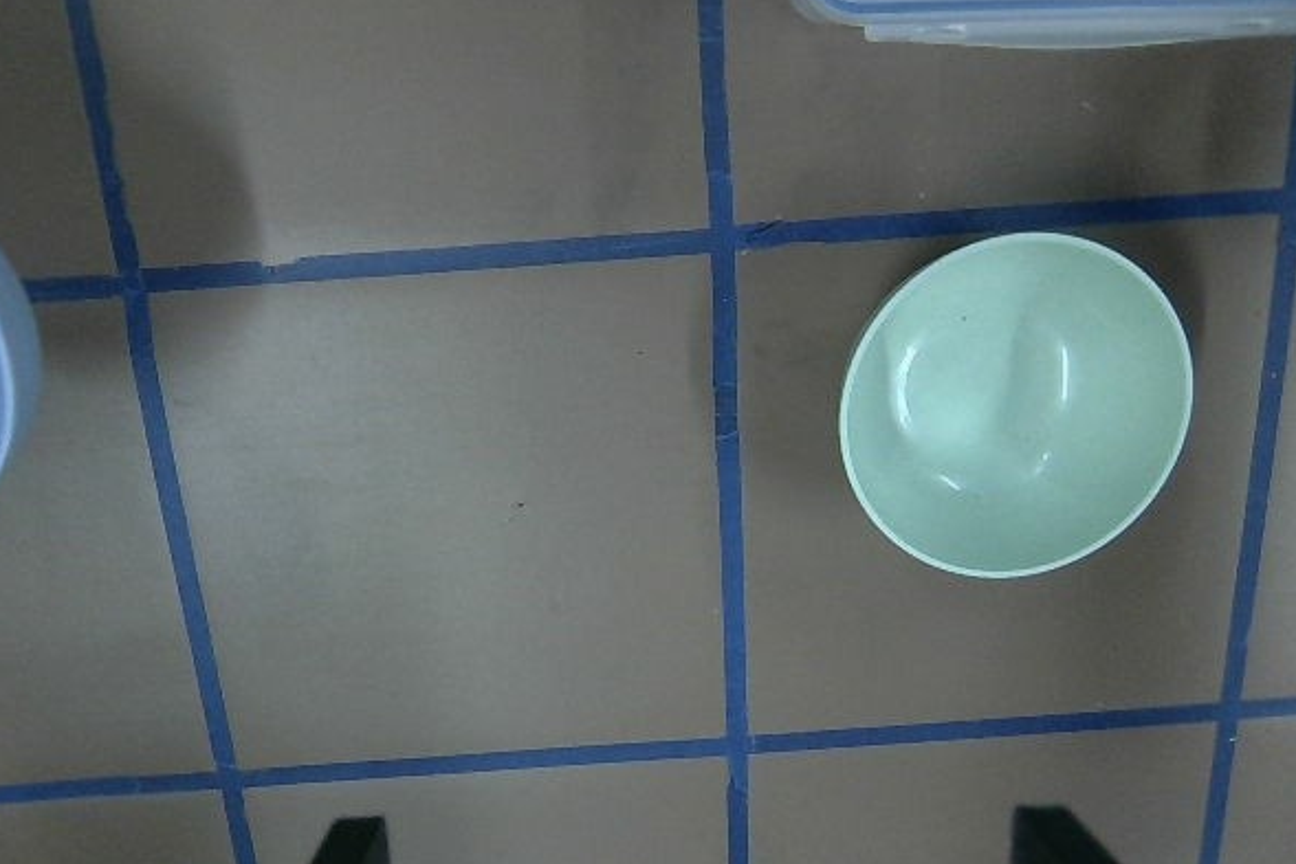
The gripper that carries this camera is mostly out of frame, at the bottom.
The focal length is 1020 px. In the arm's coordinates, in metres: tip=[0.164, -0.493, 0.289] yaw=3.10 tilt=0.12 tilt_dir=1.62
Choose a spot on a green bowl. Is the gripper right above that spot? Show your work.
Green bowl: at (1017, 401)
Spot straight below the gripper: (638, 444)
Error right in the image ≈ 0.162 m
Error up in the image ≈ 0.016 m
Image right, in the arm's axes = (cos(yaw), sin(yaw)) = (cos(3.10), sin(3.10)) = (-0.999, 0.042)
Image up, in the arm's axes = (-sin(yaw), cos(yaw)) = (-0.042, -0.999)
Move = error right · image right + error up · image up = 0.162 · (-0.999, 0.042) + 0.016 · (-0.042, -0.999) = (-0.163, -0.009) m
Target = tip + move = (0.164, -0.493) + (-0.163, -0.009) = (0.001, -0.502) m
Length of the move = √((-0.163)² + (-0.009)²) = 0.163 m
Lined up (within 0.02 m)? 0.163 ≥ 0.02, so no
